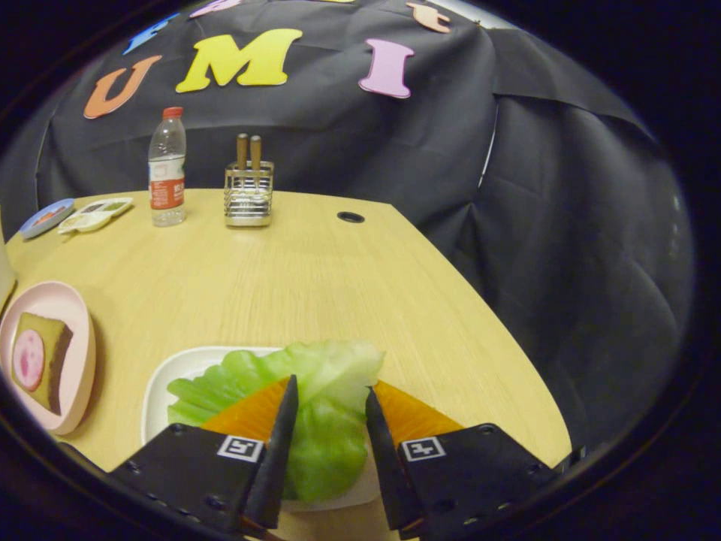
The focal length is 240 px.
<question>checking depth order, the spot at (509, 385) or the white tray at (167, 374) nearer the camera? Answer in a sentence.</question>
<answer>For the spot at (509, 385) versus the white tray at (167, 374), closer to the camera is the white tray at (167, 374).</answer>
<question>The spot at (447, 424) is less than 0.19 m from camera, true? (Y/N)</question>
<answer>Y.</answer>
<question>What is the distance between the camera and the spot at (236, 201)? [metres] Answer in a sentence.</question>
<answer>The spot at (236, 201) is at a depth of 0.331 m.</answer>
<question>The spot at (399, 269) or the spot at (179, 358), which one's closer? Answer in a sentence.</question>
<answer>In the comparison between the spot at (179, 358) and the spot at (399, 269), the closer to the camera is the spot at (179, 358).</answer>
<question>Say the depth of the spot at (327, 188). [metres] Answer in a sentence.</question>
<answer>The camera sees the spot at (327, 188) at a depth of 0.699 m.</answer>
